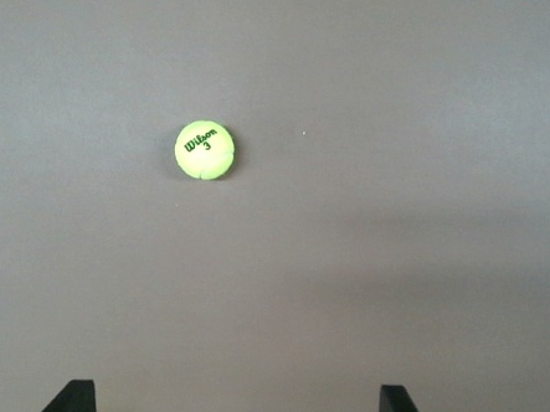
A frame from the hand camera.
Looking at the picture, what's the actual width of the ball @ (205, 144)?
around 6.6 centimeters

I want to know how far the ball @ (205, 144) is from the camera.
around 54.1 centimeters

